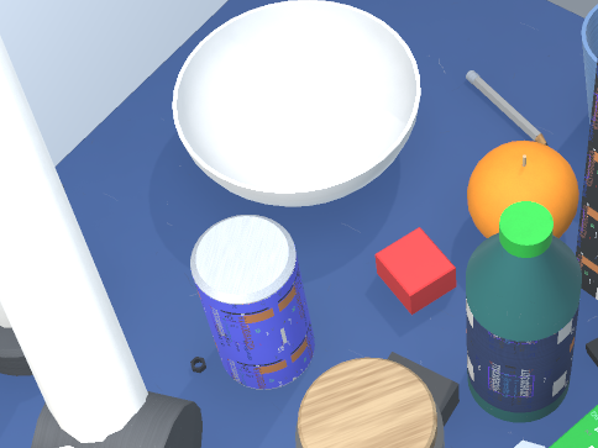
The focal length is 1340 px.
The camera sees the bottle at pixel 522,316 at a depth of 30.3 inches.
The actual distance between the bottle at pixel 522,316 and the surface at 117,314 is close to 12.6 inches.
Measured from the camera, the surface at 33,402 is 36.5 inches away.
As the crow flies, the surface at 33,402 to the can at pixel 253,300 is 8.1 inches.
From where the picture was taken, the can at pixel 253,300 is about 32.1 inches away.
The distance between the lens and the surface at 142,370 is 36.7 inches.
